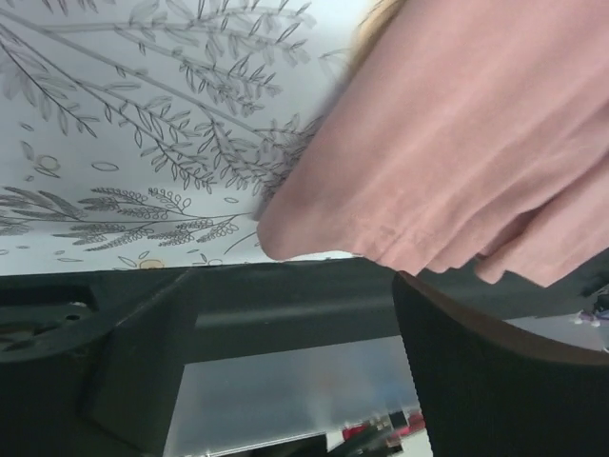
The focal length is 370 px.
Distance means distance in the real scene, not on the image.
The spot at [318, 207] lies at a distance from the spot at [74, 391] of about 10.7 centimeters.
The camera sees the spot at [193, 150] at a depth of 12.9 centimeters.
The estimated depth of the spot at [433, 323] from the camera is 10.5 centimeters.
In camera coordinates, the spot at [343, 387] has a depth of 42.9 centimeters.
